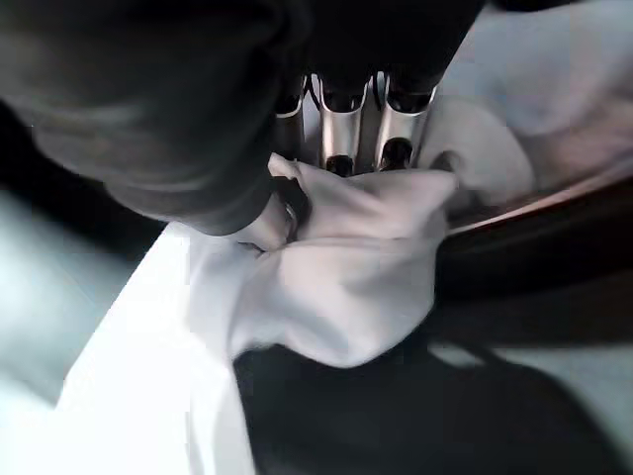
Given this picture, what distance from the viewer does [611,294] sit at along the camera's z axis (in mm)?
103

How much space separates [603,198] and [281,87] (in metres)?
0.114

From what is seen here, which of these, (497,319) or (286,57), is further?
(497,319)

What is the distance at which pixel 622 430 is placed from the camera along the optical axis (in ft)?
0.305

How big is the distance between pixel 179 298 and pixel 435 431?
0.336 feet

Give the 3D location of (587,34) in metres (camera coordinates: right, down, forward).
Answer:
(0.114, -0.087, 0.121)

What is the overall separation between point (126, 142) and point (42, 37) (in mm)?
17

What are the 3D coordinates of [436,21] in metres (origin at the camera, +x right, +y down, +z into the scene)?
(0.031, -0.052, 0.070)

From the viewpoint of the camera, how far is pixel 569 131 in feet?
0.403

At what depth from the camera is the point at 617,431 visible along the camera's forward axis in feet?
0.307

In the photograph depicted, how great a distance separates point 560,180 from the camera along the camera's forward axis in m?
0.121

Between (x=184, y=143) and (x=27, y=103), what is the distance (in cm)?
2.2

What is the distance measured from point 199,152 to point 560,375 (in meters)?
0.131

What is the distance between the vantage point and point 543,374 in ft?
0.351

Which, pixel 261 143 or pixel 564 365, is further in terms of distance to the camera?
pixel 564 365

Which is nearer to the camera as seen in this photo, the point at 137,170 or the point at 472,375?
the point at 137,170

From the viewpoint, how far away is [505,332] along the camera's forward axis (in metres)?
0.114

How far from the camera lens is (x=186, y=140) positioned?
0.055 meters

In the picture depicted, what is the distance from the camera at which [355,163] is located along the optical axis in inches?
4.43

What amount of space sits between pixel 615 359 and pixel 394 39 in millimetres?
117

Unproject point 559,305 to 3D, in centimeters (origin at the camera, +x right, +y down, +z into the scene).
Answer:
(9.2, 1.9, 11.1)
